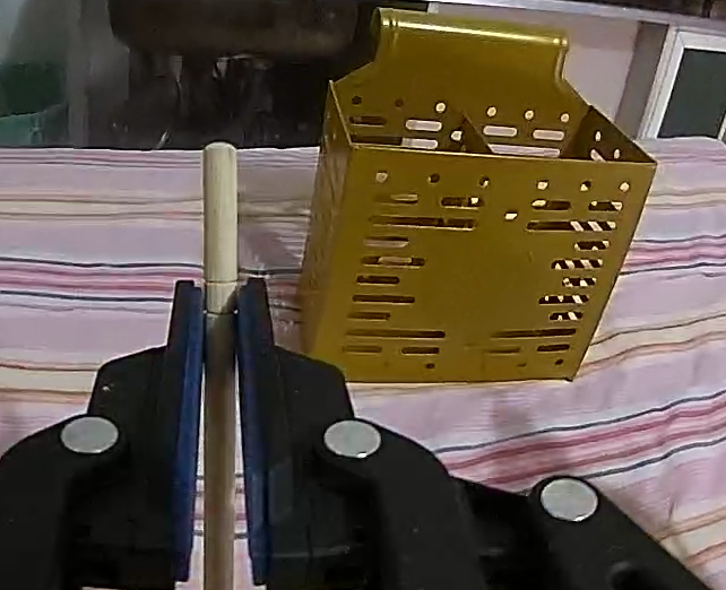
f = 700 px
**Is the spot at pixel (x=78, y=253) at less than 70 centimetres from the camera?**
yes

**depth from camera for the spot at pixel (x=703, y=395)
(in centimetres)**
37.8 centimetres.

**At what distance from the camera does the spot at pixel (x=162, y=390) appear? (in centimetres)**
Roughly 8.6 centimetres.

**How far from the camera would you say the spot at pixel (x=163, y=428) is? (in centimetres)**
Estimated at 7.9 centimetres.

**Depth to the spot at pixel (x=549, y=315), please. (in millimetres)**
The depth is 351 millimetres.

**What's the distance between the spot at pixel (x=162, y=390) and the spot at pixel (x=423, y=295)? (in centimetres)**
Best guess: 24.7 centimetres.

